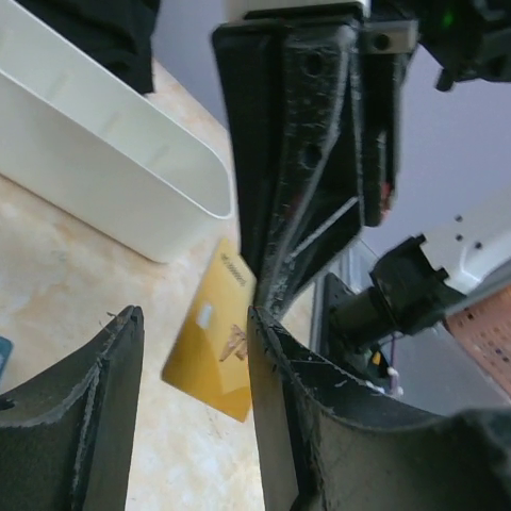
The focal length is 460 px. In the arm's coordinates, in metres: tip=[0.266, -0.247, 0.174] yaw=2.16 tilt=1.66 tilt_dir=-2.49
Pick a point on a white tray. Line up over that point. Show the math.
White tray: at (4, 93)
Spot straight below the gripper: (10, 475)
Gap right in the image ≈ -0.093 m
Gap up in the image ≈ 0.199 m
Image right, in the arm's axes = (cos(yaw), sin(yaw)) = (cos(2.16), sin(2.16)) = (-0.556, 0.831)
Image up, in the arm's axes = (-sin(yaw), cos(yaw)) = (-0.831, -0.556)
Move = gap right × image right + gap up × image up = -0.093 × (-0.556, 0.831) + 0.199 × (-0.831, -0.556) = (-0.114, -0.188) m
Target = tip + move = (0.266, -0.247) + (-0.114, -0.188) = (0.152, -0.435) m
Distance to move = √((-0.114)² + (-0.188)²) = 0.220 m
Lined up before moving (within 0.02 m)? 0.220 ≥ 0.02, so no
